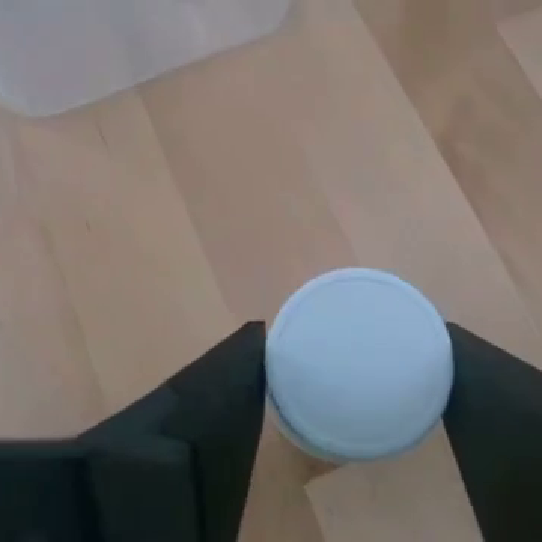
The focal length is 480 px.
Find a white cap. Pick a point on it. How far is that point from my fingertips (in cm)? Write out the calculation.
Where the fingertips would meet: pixel (347, 353), depth ≈ 10.9 cm
White cap: pixel (357, 344), depth ≈ 9.2 cm
Ahead = object depth − fingertip depth = 9.2 − 10.9 = -1.7 cm
Right of the fingertips ≈ 0.0 cm
Down from the fingertips ≈ -0.5 cm
Total distance = √(ahead² + right² + down²) = √((-1.7)² + 0.0² + (-0.5)²) = 1.8 cm
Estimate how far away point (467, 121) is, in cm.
18.3
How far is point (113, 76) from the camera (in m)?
0.186
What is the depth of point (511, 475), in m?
0.071
